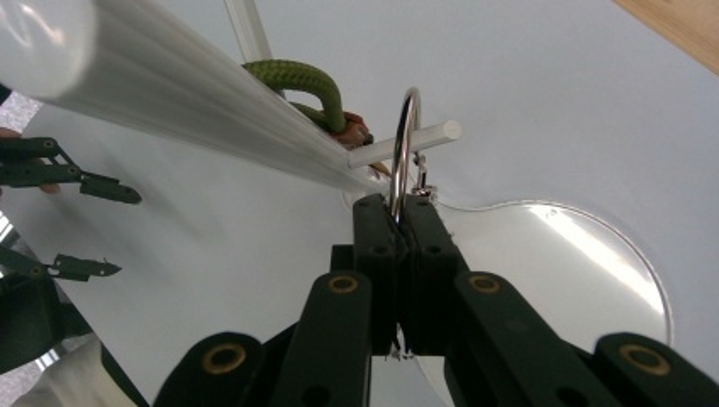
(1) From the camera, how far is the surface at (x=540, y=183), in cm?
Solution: Its depth is about 26.6 cm.
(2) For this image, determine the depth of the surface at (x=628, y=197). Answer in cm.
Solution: Its depth is about 25.3 cm.
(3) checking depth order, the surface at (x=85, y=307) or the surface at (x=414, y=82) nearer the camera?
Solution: The surface at (x=414, y=82) is closer to the camera.
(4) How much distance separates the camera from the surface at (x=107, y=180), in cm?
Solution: 26.6 cm from the camera.
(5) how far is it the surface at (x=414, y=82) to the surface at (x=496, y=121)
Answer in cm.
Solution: Approximately 6.9 cm.
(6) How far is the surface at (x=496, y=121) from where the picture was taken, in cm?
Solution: 27.4 cm.
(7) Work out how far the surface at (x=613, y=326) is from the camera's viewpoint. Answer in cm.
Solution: 25.0 cm from the camera.
